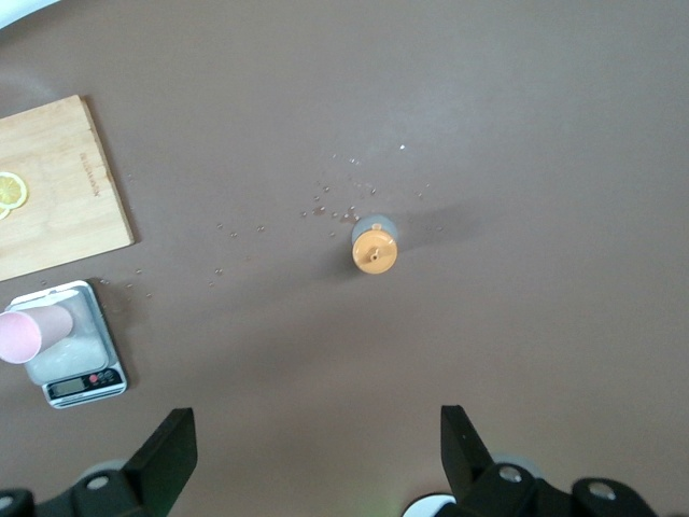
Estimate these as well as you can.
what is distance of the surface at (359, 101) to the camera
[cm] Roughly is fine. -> approx. 62 cm
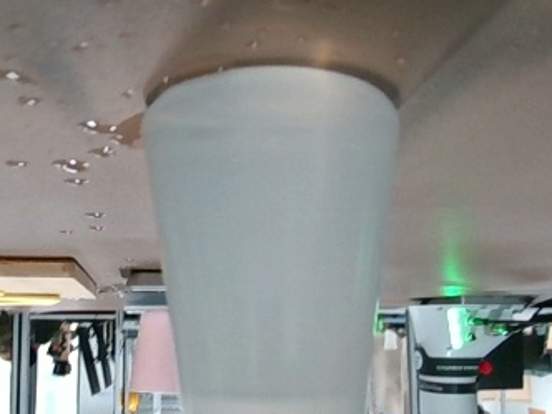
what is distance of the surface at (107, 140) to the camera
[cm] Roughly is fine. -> approx. 21 cm
